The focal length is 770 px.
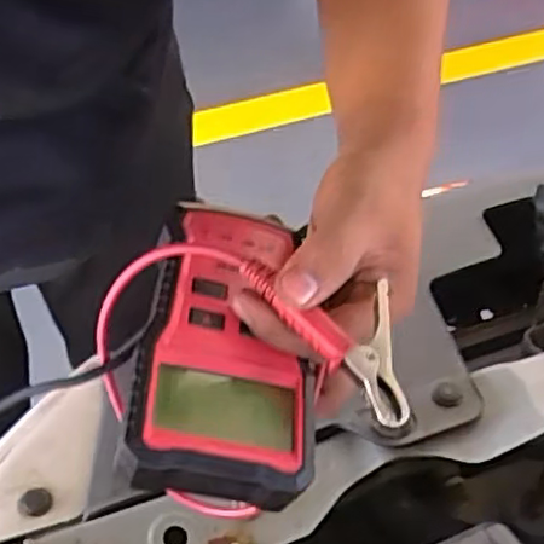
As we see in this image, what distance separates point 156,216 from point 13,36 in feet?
1.023

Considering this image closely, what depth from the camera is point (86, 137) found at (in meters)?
0.505

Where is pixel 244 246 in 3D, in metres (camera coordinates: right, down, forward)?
(-0.014, -0.013, 0.391)

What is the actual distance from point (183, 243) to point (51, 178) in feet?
0.567

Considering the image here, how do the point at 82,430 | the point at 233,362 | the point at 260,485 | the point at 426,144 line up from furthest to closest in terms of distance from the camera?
the point at 82,430
the point at 426,144
the point at 233,362
the point at 260,485

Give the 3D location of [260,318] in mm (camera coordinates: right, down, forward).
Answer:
(-5, 21, 348)

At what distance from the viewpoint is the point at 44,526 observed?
0.456m

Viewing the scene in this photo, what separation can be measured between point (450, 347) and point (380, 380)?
8.98 inches

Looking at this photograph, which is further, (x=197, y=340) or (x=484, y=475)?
(x=484, y=475)

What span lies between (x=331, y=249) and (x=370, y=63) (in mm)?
131

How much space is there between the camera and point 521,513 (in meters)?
0.607

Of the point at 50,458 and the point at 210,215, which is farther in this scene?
the point at 50,458

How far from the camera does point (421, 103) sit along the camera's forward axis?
0.406m

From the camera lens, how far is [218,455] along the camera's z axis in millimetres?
317

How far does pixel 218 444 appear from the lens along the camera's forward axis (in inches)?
12.54

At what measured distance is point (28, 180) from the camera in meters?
0.495

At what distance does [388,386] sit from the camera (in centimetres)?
32.4

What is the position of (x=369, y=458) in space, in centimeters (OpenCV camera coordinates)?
(6.1, 11.7, 48.1)

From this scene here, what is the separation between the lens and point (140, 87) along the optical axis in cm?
52.9

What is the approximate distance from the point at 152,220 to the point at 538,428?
13.16 inches

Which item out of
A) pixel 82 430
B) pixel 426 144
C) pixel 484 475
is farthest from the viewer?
pixel 484 475

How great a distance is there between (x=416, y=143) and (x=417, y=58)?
4.7 centimetres

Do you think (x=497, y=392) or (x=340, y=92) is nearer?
(x=340, y=92)
